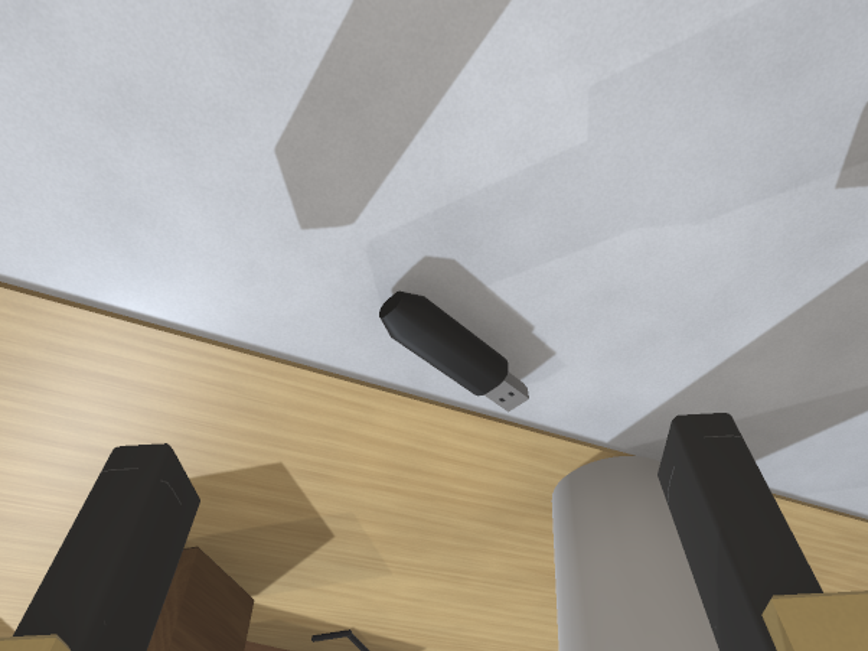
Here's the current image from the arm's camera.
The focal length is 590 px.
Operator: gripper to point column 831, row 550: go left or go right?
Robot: right
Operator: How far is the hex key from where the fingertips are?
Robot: about 209 millimeters
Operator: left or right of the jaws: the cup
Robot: right
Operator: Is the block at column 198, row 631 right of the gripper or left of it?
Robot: left
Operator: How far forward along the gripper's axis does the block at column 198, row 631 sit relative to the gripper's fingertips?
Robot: about 17 millimeters
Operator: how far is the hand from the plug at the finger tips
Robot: about 32 millimeters
